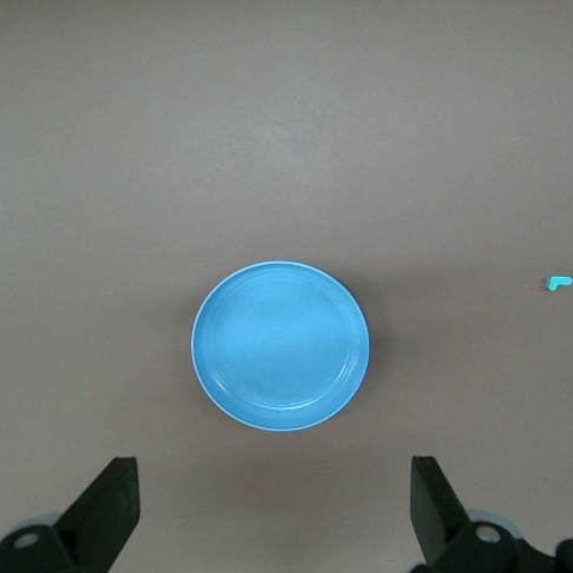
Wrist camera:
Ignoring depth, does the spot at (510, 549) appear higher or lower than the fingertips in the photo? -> lower
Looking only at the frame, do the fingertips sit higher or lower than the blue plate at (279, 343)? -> lower
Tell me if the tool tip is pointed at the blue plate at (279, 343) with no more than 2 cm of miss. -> no
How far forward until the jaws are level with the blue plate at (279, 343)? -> about 367 mm
